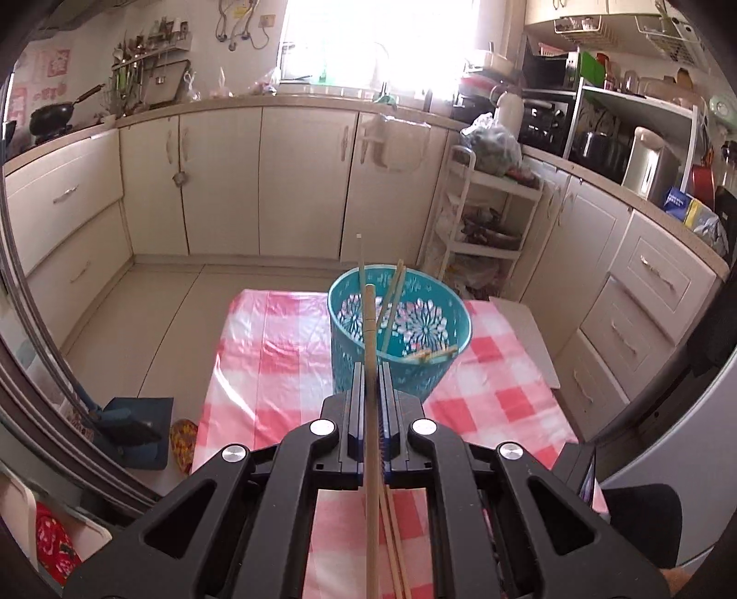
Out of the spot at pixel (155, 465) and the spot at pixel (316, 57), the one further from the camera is the spot at pixel (316, 57).
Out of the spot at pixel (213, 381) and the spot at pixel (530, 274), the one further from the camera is the spot at pixel (530, 274).
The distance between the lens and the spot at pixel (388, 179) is 107.1 centimeters.
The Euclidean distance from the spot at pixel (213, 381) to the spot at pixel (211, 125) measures 102.8 centimeters.
